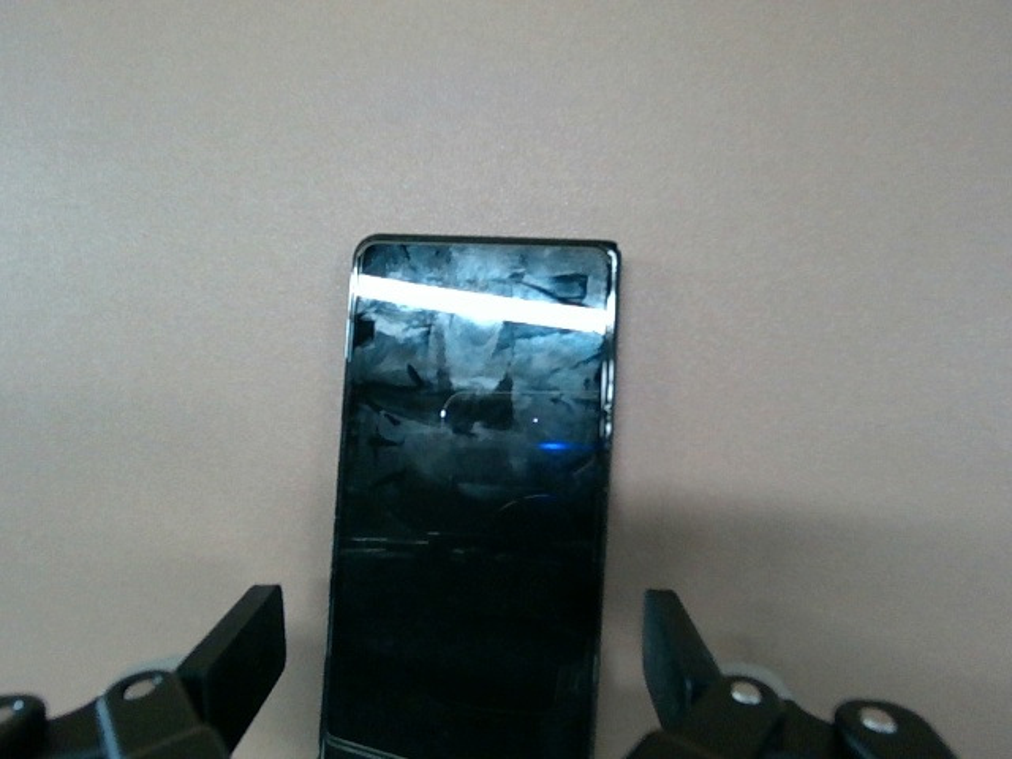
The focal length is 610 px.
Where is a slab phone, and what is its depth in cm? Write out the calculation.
Pixel: (472, 506)
Edge pixels: (337, 492), (607, 507)
Apparent size = sqrt((607 - 337)**2 + (507 - 492)**2) = 270 px
Actual size ~ 7.2 cm
Distance = focal length * actual size / apparent size = 610 * 7.2 / 270 = 16.3 cm
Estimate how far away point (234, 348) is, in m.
0.18
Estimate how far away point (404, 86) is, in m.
0.18
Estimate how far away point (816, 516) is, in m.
0.16
